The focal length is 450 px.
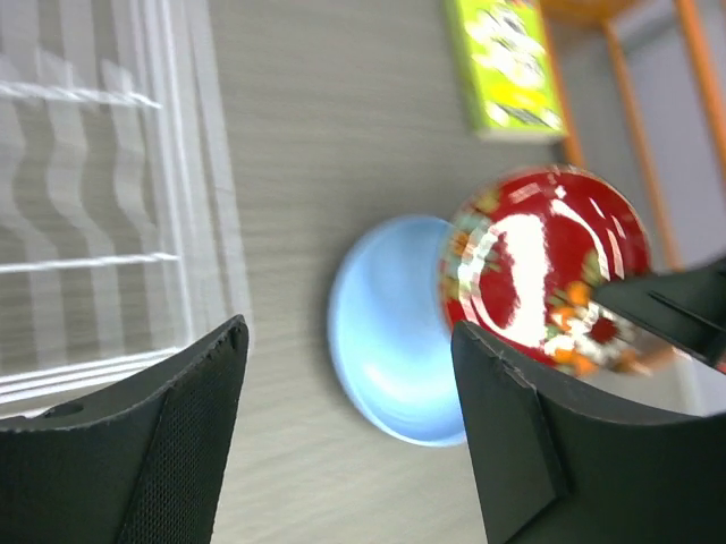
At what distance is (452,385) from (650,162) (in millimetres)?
479

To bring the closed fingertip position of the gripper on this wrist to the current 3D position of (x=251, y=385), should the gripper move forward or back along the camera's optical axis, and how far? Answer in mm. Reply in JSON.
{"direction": "forward", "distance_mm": 178}

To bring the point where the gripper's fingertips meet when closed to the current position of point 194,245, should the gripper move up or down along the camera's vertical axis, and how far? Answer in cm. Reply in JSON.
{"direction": "up", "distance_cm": 3.9}

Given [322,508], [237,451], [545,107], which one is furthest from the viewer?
[545,107]

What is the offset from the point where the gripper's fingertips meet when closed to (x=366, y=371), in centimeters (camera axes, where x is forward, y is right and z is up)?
(21.6, 0.6, -6.1)

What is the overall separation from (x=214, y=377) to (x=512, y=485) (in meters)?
0.074

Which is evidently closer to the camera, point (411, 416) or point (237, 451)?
point (237, 451)

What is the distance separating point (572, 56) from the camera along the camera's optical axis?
0.599 meters

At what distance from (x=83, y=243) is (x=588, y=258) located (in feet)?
1.148

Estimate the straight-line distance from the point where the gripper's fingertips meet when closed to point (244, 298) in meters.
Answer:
0.205

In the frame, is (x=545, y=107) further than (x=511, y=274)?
Yes

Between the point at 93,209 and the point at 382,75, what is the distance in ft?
0.958

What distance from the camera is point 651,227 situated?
62.5 centimetres

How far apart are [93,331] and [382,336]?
0.215m

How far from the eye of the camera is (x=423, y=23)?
0.484m

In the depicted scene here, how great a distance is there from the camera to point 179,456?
3.55 inches

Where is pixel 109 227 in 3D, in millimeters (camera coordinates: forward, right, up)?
(298, -172, 32)

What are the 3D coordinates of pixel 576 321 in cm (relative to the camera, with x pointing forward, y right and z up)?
(32.7, 15.7, -3.5)

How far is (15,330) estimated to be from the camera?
26.3 centimetres

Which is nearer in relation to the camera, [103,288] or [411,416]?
[103,288]

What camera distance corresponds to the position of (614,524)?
0.063m

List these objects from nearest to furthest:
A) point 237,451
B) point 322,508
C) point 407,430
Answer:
point 237,451 < point 322,508 < point 407,430

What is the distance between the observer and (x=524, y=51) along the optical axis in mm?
525

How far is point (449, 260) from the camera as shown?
0.313 meters

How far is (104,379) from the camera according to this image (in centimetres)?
28.1

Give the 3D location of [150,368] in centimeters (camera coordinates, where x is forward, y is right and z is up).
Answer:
(9.9, -4.8, -2.1)

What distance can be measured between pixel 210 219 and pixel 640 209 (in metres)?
0.581
